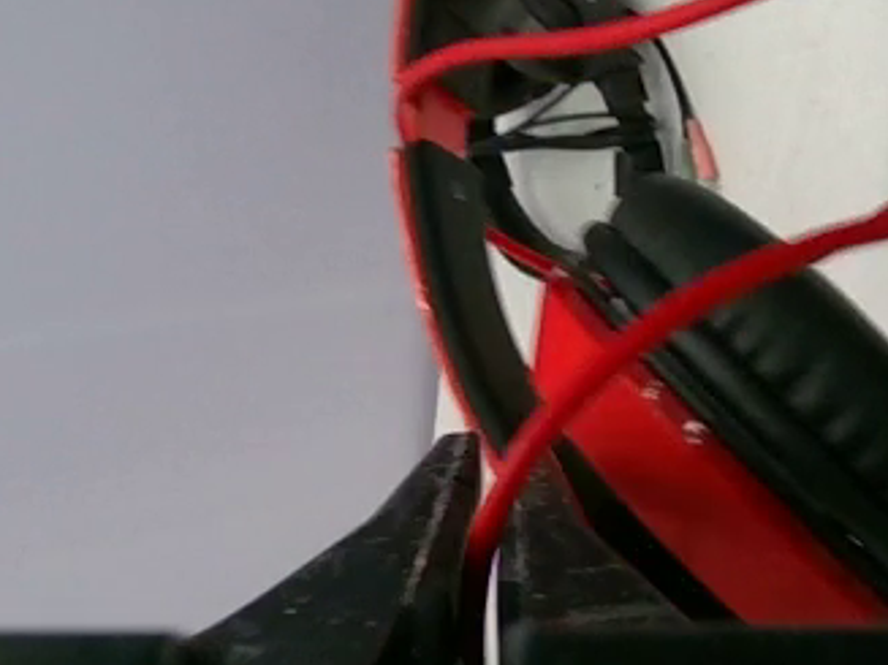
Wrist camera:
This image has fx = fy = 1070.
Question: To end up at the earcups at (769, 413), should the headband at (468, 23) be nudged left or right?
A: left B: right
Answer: B

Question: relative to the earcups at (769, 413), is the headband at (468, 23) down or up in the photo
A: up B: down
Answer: A

